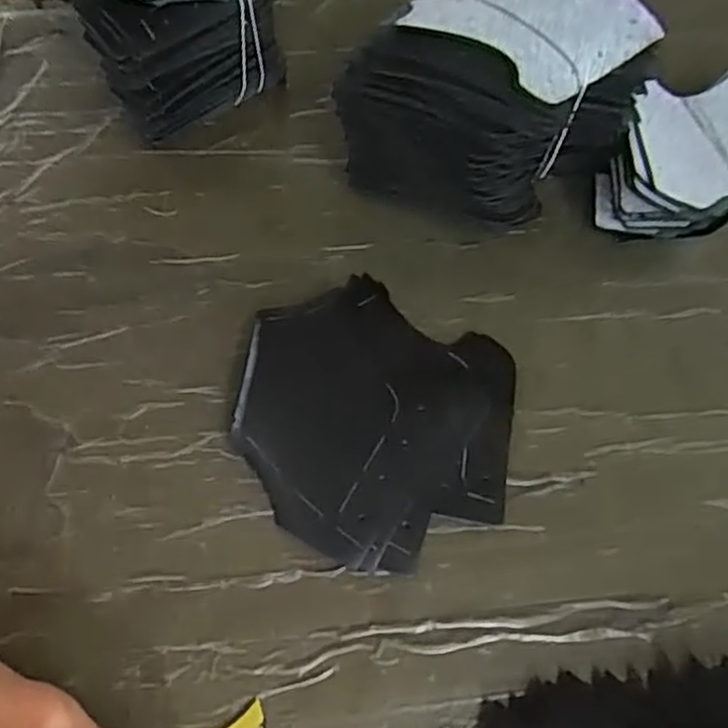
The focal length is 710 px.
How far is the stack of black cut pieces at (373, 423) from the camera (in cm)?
36.1
